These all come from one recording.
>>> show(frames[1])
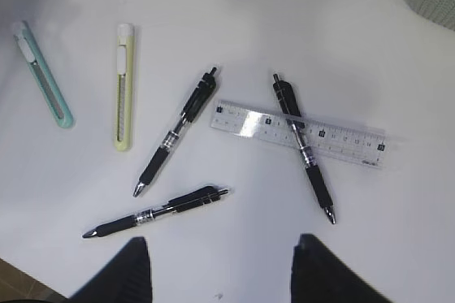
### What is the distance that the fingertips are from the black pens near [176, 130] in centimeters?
27.3 cm

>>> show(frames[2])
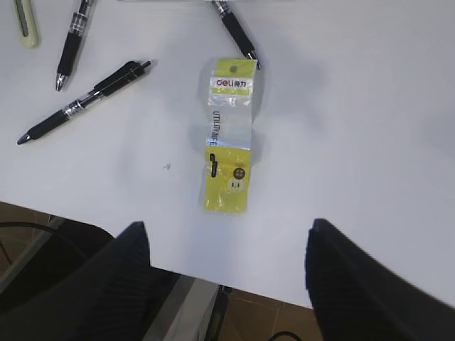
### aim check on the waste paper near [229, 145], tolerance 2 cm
No

